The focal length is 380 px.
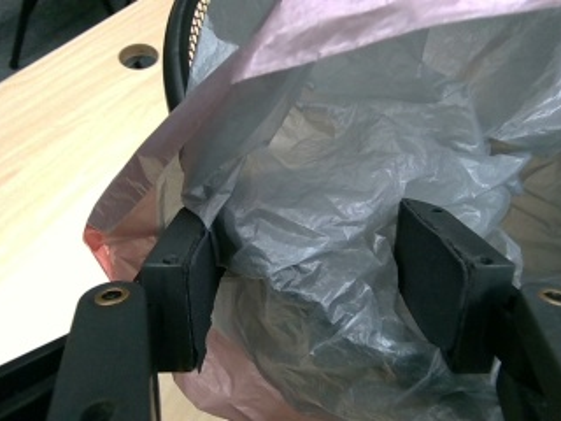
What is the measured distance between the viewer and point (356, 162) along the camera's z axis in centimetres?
10.0

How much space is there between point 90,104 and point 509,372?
18.94 inches

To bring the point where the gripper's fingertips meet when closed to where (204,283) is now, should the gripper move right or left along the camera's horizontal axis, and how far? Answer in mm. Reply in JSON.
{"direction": "left", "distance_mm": 26}

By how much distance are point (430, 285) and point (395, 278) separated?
14mm

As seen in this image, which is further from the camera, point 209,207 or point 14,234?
point 14,234

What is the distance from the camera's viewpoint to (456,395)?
0.09 metres

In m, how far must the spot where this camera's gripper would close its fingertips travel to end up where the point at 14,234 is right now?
0.35

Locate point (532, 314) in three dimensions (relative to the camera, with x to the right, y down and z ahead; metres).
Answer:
(0.041, 0.017, 0.061)

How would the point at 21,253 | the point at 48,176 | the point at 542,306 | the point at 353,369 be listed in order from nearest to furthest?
the point at 542,306, the point at 353,369, the point at 21,253, the point at 48,176

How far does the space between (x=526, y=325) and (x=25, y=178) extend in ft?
1.45

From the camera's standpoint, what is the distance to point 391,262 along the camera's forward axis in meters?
0.10

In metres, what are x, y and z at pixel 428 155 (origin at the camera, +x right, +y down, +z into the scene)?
(0.041, -0.015, 0.105)

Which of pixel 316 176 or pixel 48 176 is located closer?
pixel 316 176

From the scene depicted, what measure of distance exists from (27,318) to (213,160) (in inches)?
12.50

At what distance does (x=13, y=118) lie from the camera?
0.42 meters

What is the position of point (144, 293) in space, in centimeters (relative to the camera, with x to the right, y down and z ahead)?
(-2.4, 1.5, 6.8)

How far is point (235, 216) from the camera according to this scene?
3.71 inches

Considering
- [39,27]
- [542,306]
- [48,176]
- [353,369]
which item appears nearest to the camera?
[542,306]

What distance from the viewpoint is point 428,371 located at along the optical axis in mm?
87

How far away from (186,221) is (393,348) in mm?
56

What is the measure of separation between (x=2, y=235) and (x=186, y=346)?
36.5 centimetres

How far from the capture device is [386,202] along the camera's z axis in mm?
98

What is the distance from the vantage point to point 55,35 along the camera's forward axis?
1.36 meters

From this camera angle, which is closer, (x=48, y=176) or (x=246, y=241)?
(x=246, y=241)

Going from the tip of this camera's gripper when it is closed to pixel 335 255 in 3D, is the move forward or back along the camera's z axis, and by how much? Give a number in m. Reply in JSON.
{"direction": "back", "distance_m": 0.020}

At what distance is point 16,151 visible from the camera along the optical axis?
1.302 feet

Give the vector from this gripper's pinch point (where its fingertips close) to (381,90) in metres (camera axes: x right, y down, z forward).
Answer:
(0.021, -0.044, 0.001)
